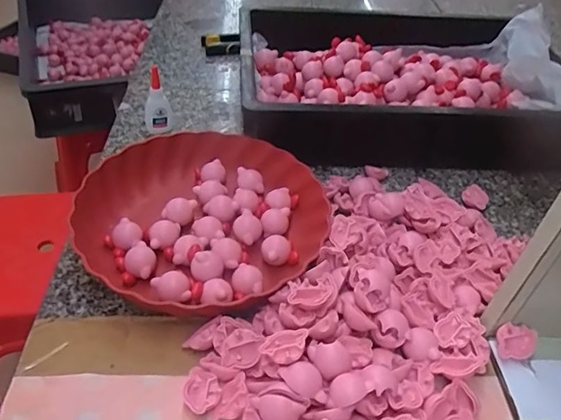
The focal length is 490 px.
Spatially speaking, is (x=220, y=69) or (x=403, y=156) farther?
(x=220, y=69)

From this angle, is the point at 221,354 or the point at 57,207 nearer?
the point at 221,354

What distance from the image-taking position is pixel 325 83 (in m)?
0.630

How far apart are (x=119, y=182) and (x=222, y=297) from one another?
0.185 m

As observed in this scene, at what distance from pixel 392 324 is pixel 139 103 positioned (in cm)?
45.8

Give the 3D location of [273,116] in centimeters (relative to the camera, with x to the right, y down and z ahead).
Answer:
(-0.8, -10.3, 54.3)

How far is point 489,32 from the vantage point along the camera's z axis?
821 mm

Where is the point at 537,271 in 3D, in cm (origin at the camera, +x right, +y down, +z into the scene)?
(18.8, 4.5, 36.8)

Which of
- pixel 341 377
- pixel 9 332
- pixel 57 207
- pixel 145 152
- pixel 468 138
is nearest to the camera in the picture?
pixel 341 377

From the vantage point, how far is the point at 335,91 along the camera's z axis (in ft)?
2.010

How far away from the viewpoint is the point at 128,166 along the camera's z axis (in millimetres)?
512

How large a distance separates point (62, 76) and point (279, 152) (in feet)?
2.659

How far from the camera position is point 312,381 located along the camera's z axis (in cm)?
34.5

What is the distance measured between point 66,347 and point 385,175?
0.387m

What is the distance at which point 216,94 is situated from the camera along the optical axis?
70.7cm

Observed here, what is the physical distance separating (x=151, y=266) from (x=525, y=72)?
1.750ft

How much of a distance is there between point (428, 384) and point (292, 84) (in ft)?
1.366

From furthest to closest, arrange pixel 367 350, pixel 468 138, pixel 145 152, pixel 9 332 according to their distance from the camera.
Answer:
pixel 9 332 > pixel 468 138 > pixel 145 152 > pixel 367 350

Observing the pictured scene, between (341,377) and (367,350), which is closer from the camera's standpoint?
(341,377)

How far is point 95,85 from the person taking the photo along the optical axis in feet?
3.078

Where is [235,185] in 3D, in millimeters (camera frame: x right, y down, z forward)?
(-50, -27, 535)

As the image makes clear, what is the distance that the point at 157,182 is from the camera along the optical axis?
1.761 feet

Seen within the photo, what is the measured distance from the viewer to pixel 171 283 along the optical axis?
1.412 ft
